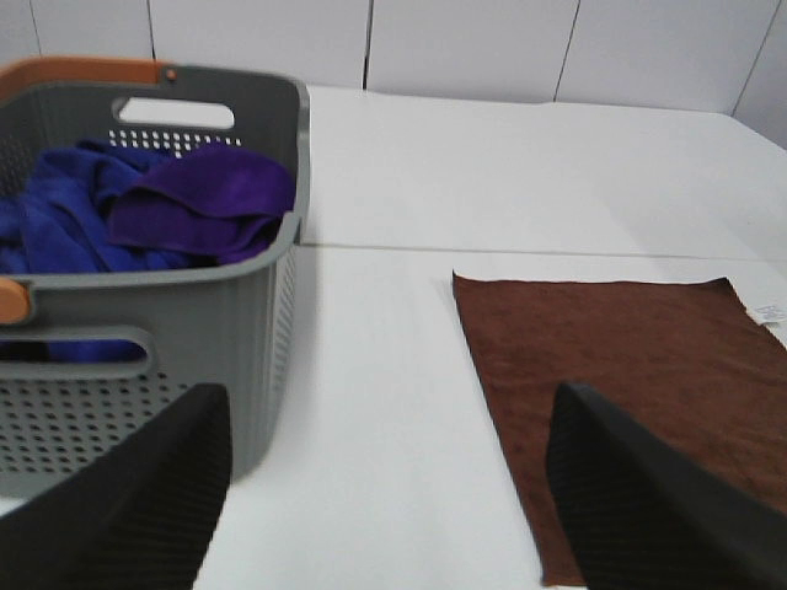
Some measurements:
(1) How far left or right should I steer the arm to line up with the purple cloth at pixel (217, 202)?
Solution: left by 146 mm
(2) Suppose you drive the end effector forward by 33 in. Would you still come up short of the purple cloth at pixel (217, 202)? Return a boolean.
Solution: false
